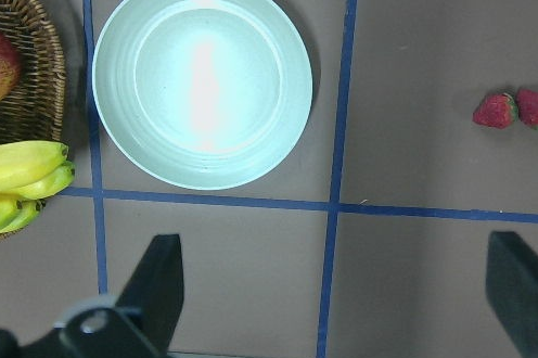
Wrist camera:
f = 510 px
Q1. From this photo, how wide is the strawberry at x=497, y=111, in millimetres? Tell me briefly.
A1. For the strawberry at x=497, y=111, the width is 36mm.

